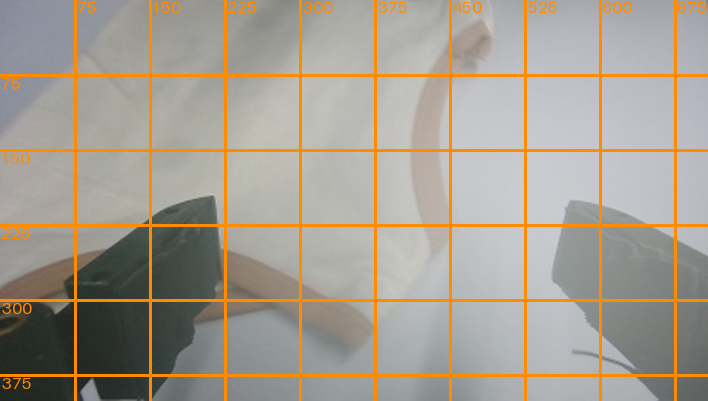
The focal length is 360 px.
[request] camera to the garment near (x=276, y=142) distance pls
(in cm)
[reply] 18.1
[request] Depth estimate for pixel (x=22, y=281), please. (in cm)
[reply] 13.4
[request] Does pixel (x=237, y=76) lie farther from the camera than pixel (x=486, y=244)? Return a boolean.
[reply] True
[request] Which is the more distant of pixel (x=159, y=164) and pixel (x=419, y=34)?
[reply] pixel (x=419, y=34)
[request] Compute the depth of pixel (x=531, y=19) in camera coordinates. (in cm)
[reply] 21.2
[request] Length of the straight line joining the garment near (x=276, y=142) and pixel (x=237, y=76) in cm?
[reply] 5.7
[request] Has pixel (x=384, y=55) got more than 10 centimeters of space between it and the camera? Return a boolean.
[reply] True
